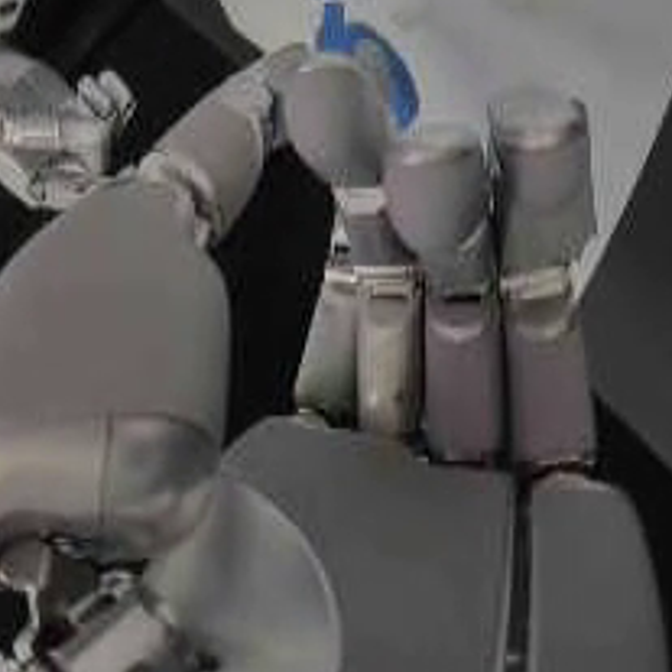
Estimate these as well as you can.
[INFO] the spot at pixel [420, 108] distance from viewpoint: 221 mm
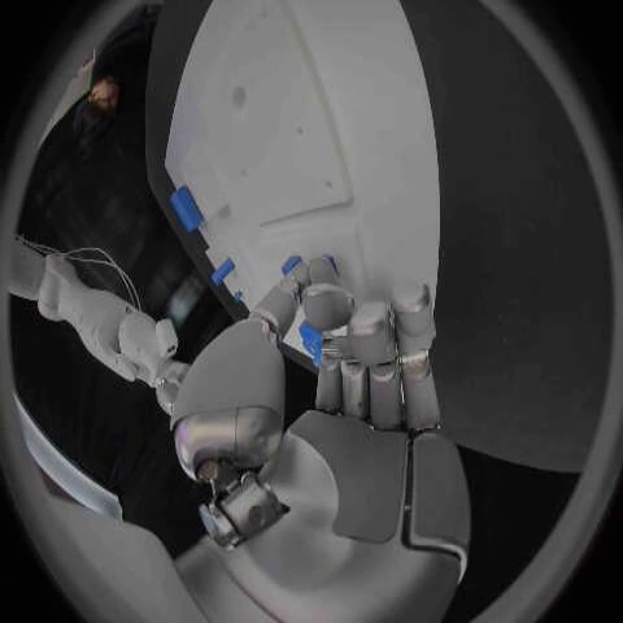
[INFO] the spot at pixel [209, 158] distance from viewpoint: 141 mm
